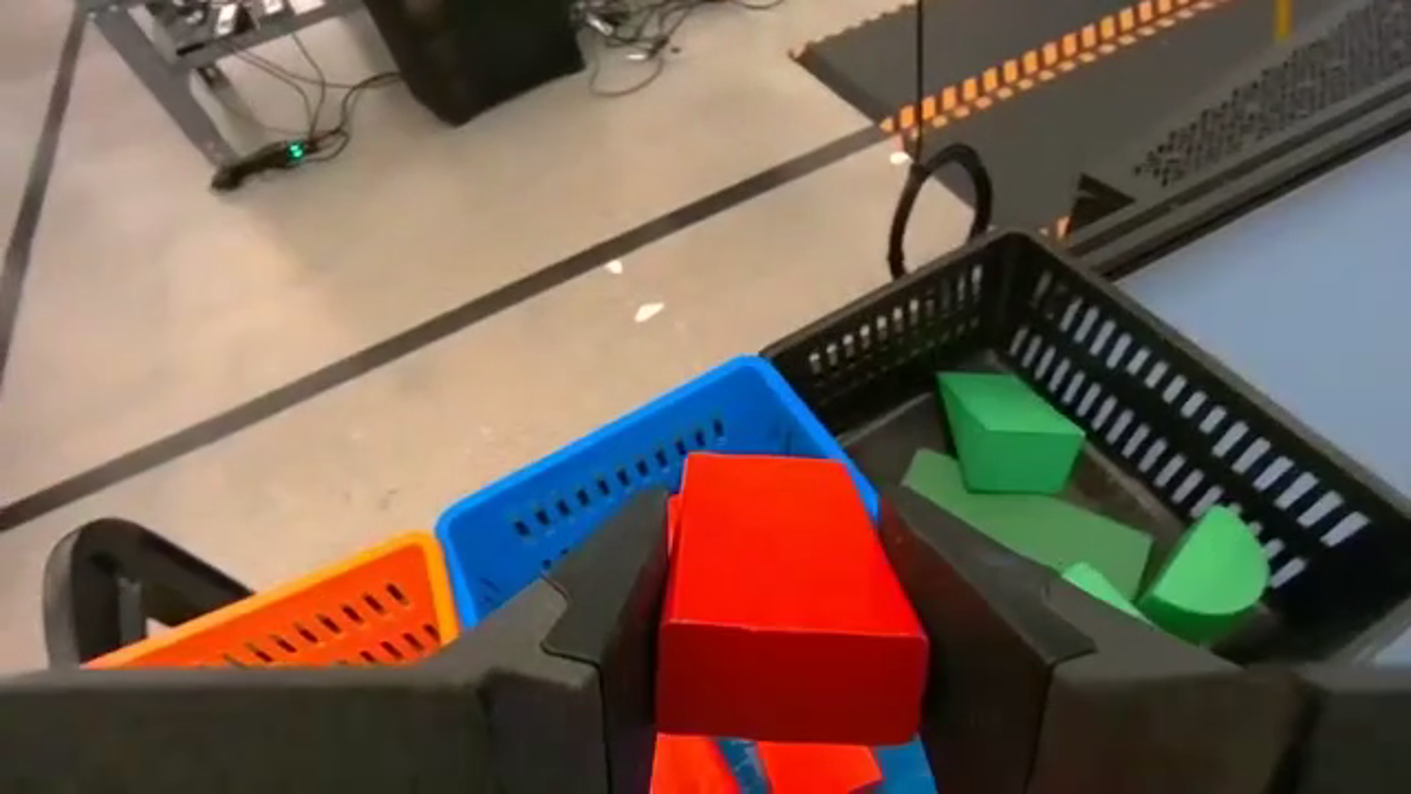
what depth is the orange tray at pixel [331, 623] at The orange tray at pixel [331, 623] sits about 209 millimetres away.
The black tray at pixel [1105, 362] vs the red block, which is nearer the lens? Going with the red block.
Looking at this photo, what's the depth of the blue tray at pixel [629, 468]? About 226 millimetres.
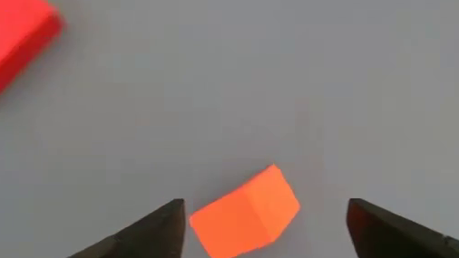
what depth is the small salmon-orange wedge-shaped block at The small salmon-orange wedge-shaped block sits about 139 millimetres away.
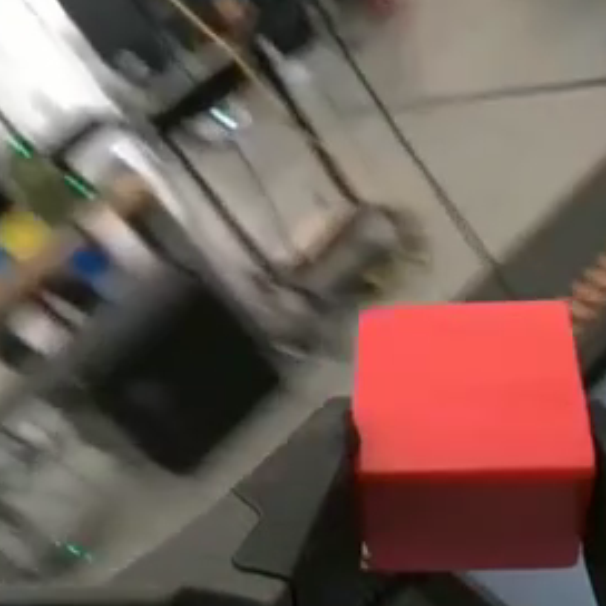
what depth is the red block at The red block sits about 89 millimetres away.
